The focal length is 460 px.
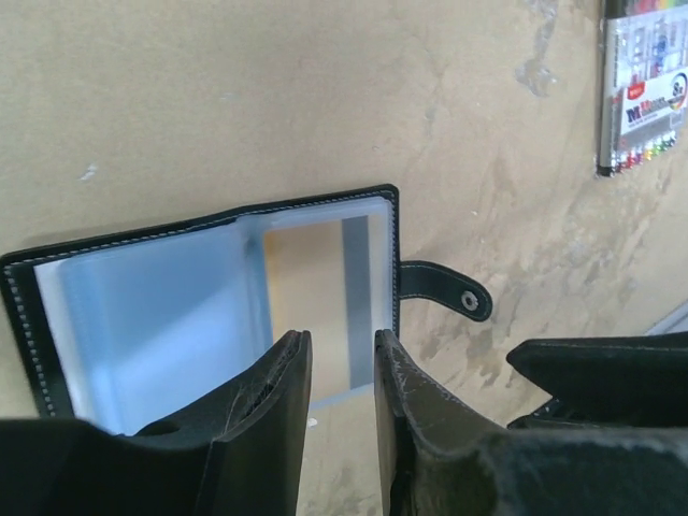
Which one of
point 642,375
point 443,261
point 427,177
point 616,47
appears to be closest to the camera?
point 642,375

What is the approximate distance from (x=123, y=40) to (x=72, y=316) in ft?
0.301

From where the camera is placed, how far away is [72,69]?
148 mm

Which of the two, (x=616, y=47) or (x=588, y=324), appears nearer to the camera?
(x=616, y=47)

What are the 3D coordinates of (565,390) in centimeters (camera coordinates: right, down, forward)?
(7.6, 4.5, 15.3)

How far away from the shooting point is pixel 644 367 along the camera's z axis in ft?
0.450

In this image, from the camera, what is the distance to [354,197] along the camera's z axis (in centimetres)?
21.0

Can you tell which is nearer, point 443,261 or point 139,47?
point 139,47

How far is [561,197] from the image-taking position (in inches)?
11.90

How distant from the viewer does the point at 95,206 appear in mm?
160

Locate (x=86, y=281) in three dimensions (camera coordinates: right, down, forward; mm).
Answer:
(-83, 8, 153)

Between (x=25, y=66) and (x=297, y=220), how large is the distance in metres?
0.100

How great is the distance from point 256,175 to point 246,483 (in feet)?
0.458

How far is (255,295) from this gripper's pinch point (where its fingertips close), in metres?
0.053

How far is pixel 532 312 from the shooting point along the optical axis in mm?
318

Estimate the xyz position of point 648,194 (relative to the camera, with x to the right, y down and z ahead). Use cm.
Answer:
(25.1, -5.3, 36.7)

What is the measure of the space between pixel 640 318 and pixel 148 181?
17.17 inches

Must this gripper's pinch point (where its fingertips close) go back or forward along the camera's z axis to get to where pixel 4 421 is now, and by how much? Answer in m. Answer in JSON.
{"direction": "back", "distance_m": 0.114}

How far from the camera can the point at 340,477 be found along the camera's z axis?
256 mm

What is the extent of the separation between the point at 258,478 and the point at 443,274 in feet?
0.563

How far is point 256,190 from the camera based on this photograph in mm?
189

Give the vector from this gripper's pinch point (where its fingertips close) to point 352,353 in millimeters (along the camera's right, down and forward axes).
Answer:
(5, 19, 73)

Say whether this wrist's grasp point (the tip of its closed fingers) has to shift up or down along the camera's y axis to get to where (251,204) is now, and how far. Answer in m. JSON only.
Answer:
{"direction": "up", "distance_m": 0.048}

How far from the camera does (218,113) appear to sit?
174 mm

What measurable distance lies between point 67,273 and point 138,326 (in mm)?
28

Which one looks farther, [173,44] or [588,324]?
[588,324]

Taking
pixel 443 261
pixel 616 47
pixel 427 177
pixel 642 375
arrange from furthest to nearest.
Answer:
1. pixel 616 47
2. pixel 443 261
3. pixel 427 177
4. pixel 642 375
